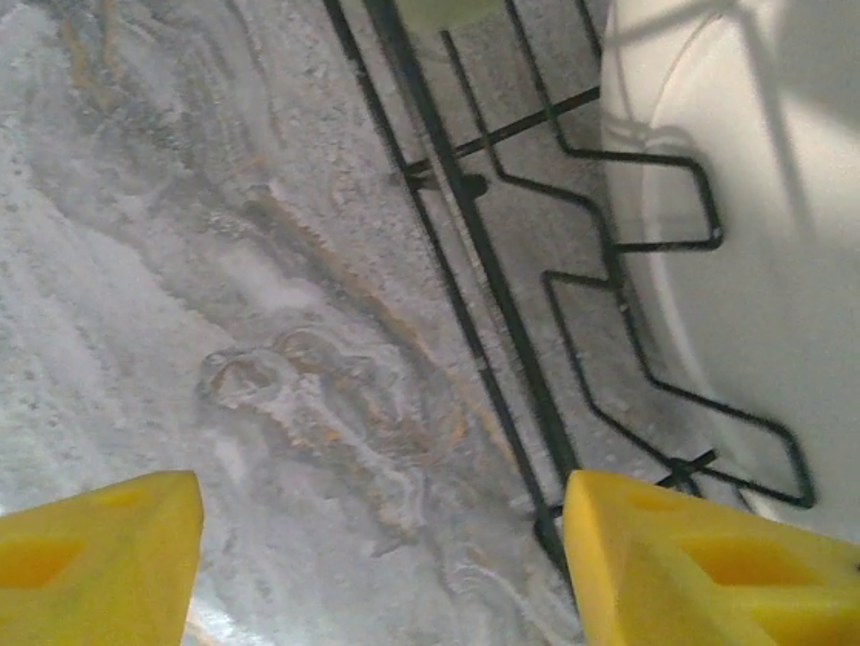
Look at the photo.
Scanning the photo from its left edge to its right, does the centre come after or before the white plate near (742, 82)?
before

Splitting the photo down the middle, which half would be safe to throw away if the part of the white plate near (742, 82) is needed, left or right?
left

